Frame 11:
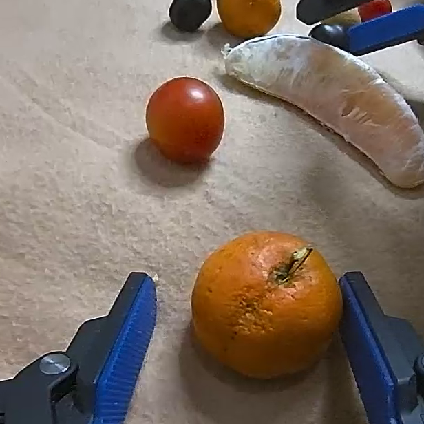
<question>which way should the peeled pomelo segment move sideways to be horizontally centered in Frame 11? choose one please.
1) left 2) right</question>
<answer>1) left</answer>
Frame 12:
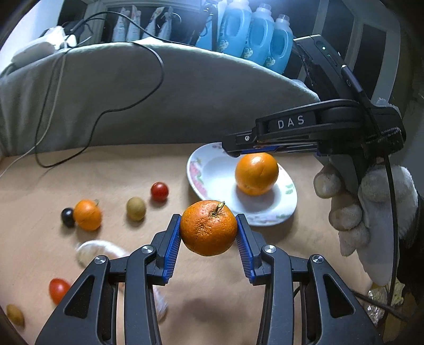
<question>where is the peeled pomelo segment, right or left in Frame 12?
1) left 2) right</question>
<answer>1) left</answer>
